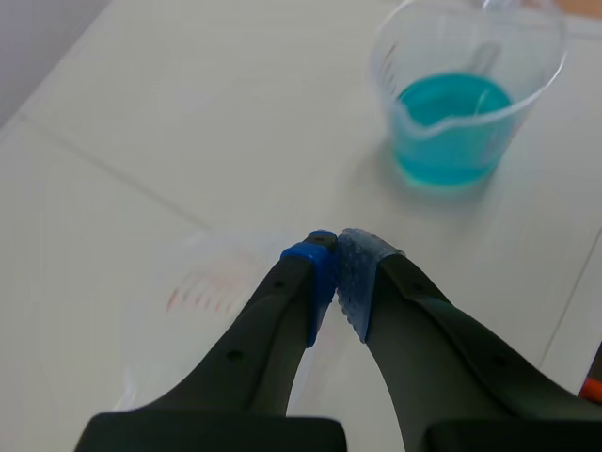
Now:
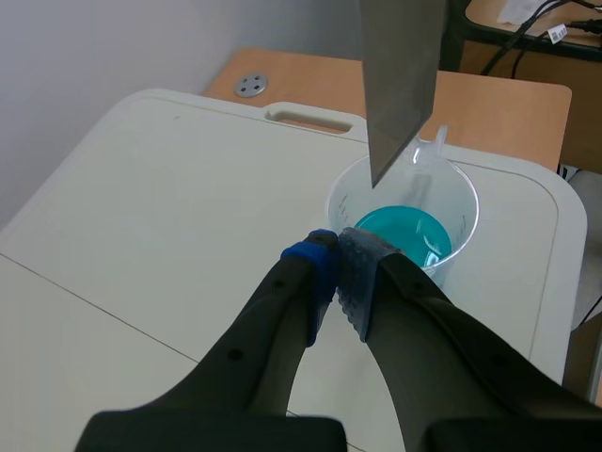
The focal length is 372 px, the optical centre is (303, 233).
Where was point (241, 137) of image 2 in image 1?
[279, 0]
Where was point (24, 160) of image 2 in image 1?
[52, 30]
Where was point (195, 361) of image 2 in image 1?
[211, 232]
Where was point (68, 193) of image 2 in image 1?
[92, 59]
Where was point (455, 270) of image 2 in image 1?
[515, 156]
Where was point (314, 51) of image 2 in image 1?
out of view
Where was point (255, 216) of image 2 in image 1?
[287, 87]
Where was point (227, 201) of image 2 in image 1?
[258, 70]
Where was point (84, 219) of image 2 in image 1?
[107, 87]
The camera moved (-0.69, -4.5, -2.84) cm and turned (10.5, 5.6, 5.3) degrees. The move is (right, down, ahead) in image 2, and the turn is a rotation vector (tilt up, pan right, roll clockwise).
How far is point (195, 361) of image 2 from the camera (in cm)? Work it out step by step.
In image 1: (211, 232)
Lens distortion: small
Without the rotation = (211, 232) rotated by (-10.5, -5.6, -5.3) degrees = (173, 313)
Disparity in y = 313 − 361 = -48 px
Pixels from centre = 313 − 233 = 80 px
Depth = (focal length × move down − pixels from centre × move ahead) ÷ disparity = (372 × (-4.5) − 80 × (-2.84)) ÷ (-48) = (-1674 − (-227.2)) ÷ (-48) = -1446.8 ÷ (-48) = 30.1 cm
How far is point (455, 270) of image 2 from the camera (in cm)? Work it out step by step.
In image 1: (515, 156)
Lens distortion: small
Without the rotation = (515, 156) rotated by (-10.5, -5.6, -5.3) degrees = (461, 211)
Disparity in y = 211 − 270 = -59 px
Pixels from centre = 211 − 233 = -22 px
Depth = (focal length × move down − pixels from centre × move ahead) ÷ disparity = (372 × (-4.5) − (-22) × (-2.84)) ÷ (-59) = (-1674 − 62.48) ÷ (-59) = -1736.48 ÷ (-59) = 29.4 cm
